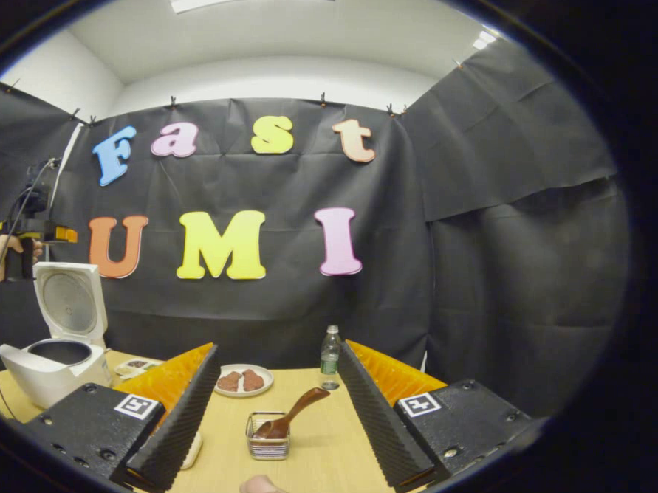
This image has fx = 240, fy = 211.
The real-world distance between the wooden spoon at x=293, y=413 and the plate at x=244, y=380 is approximately 35.1 cm.
The distance between the lens and the bottle at x=329, y=358 is 60.5 cm.
From the lens, the wooden spoon at x=293, y=413 is about 31.2 cm away.
As the crow flies, the spot at pixel x=295, y=373 to the spot at pixel x=157, y=291 is 63.9 cm.
In camera coordinates, the spot at pixel x=119, y=353 has a depth of 55.6 cm.
The plate at x=244, y=380 has a depth from the camera of 57.5 cm.
